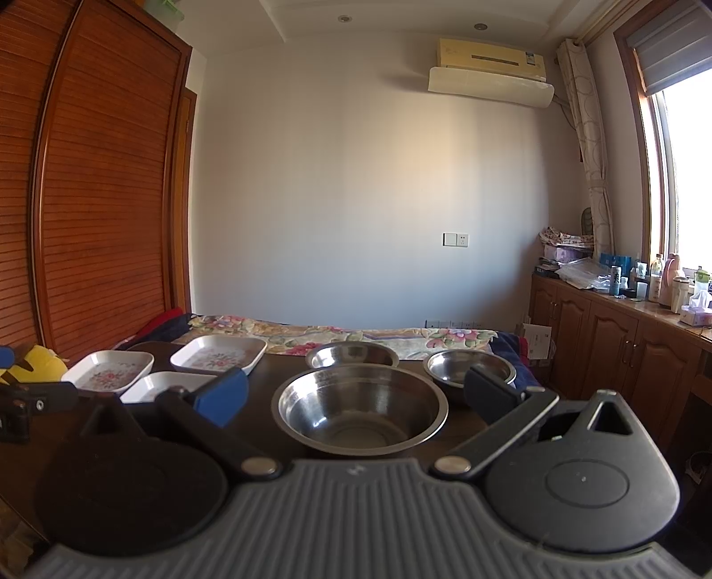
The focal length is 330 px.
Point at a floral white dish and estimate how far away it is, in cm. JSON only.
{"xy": [206, 354], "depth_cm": 53.2}
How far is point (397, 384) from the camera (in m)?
0.367
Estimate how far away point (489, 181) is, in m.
2.058
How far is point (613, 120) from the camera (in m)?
1.389
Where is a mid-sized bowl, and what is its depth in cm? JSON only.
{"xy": [448, 366], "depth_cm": 46.7}
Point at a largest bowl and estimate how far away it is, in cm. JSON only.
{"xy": [349, 409], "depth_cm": 37.4}
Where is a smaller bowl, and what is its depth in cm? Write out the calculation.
Position in the image: (337, 352)
Edge pixels: (306, 355), (396, 353)
Size in the image = sqrt((396 - 306)^2 + (355 - 353)^2) = 90 px
Real size: about 13.3 cm
Depth = focal length * real size / size in the image = 330 * 13.3 / 90 = 48.8 cm
